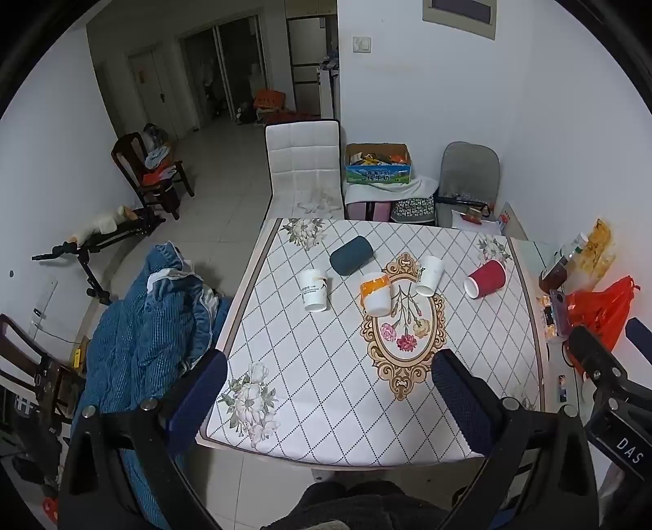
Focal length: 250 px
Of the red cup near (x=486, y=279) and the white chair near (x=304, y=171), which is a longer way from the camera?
The white chair.
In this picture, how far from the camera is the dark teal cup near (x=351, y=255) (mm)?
647 millimeters.
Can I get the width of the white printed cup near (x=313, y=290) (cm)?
6.5 centimeters.
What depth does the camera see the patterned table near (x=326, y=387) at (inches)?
19.8 inches.
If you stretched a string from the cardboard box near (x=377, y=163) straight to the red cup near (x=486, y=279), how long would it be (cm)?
88.6 centimeters.
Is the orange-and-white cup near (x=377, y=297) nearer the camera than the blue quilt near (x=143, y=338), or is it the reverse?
The orange-and-white cup.
